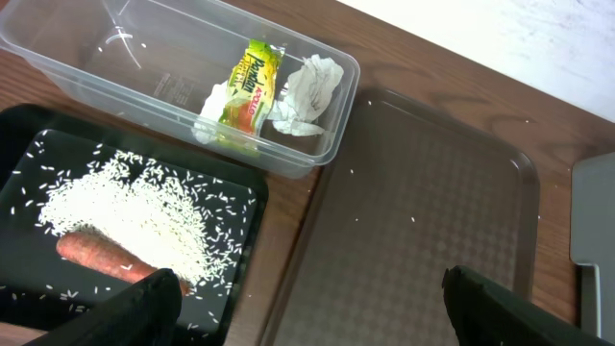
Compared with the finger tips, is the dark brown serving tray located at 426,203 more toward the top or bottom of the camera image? top
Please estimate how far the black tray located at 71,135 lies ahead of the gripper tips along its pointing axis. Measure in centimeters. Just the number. 25.6
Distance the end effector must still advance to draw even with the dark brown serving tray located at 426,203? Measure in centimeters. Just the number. 28.0
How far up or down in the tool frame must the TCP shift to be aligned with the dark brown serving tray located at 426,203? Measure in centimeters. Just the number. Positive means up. -14.3
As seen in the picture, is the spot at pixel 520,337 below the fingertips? yes
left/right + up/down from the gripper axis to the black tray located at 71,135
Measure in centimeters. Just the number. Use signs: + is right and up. -26.5, -4.1
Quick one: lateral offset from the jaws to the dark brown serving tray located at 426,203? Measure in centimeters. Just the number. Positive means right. 15.3
